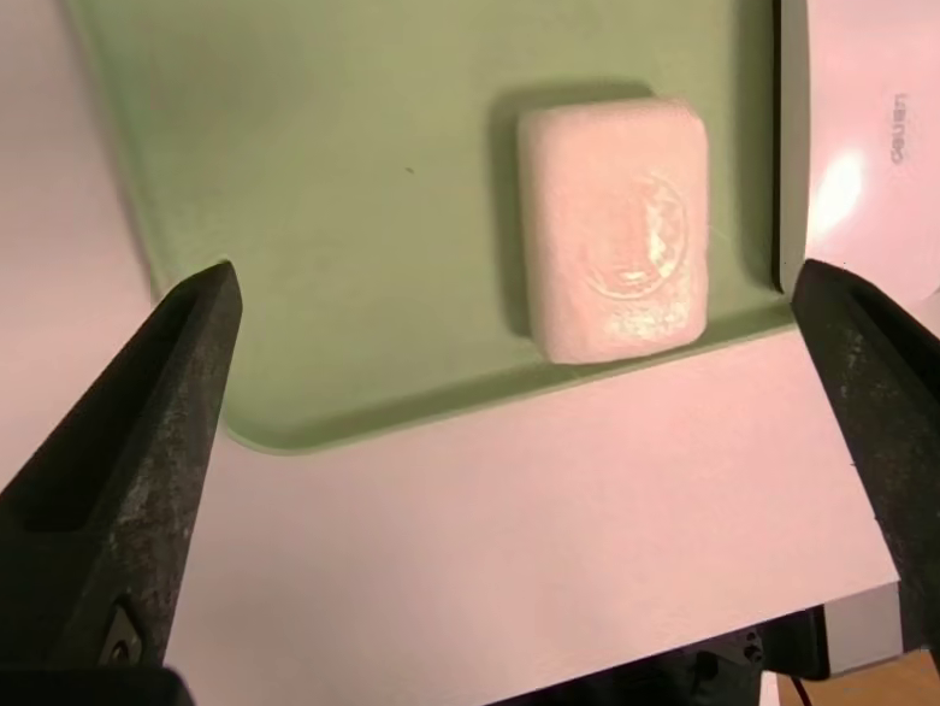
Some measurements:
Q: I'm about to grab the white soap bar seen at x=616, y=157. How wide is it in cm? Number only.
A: 6.1
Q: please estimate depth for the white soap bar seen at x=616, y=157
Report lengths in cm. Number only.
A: 24.8
